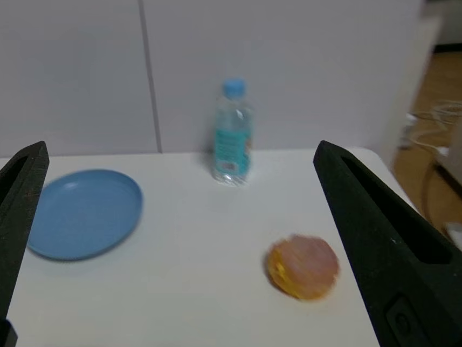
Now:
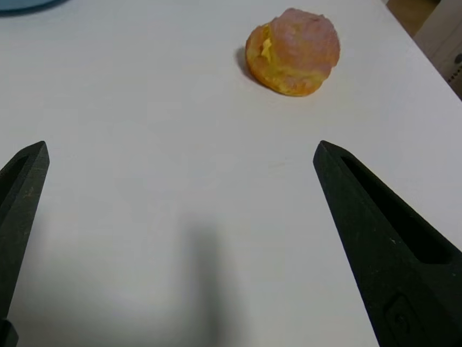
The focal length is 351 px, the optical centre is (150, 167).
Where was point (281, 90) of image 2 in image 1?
[298, 297]
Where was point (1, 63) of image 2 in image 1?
[97, 304]
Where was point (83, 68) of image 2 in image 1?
[151, 299]
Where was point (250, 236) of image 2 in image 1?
out of view
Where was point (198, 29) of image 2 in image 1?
[230, 238]
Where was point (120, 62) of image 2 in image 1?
[176, 288]
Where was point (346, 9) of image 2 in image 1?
hidden
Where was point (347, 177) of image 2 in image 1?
on the gripper
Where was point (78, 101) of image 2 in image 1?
[152, 334]
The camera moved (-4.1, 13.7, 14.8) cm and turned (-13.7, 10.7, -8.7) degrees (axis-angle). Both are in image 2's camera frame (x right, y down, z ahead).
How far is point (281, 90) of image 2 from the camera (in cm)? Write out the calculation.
In image 1: (298, 297)
Lens distortion: small
Without the rotation = (298, 297) rotated by (13.7, -10.7, 8.7) degrees = (207, 217)
Disparity in y = 217 − 90 = 127 px
Pixels from centre = 217 − 167 = 50 px
Depth = (focal length × move down − pixels from centre × move ahead) / disparity = (351 × 13.7 − 50 × 14.8) / 127 = (4808.7 − 740) / 127 = 4068.7 / 127 = 32.0 cm
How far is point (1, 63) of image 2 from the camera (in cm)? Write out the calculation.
In image 1: (97, 304)
Lens distortion: small
Without the rotation = (97, 304) rotated by (13.7, -10.7, 8.7) degrees = (18, 204)
Disparity in y = 204 − 63 = 141 px
Pixels from centre = 204 − 167 = 37 px
Depth = (focal length × move down − pixels from centre × move ahead) / disparity = (351 × 13.7 − 37 × 14.8) / 141 = (4808.7 − 547.6) / 141 = 4261.1 / 141 = 30.2 cm
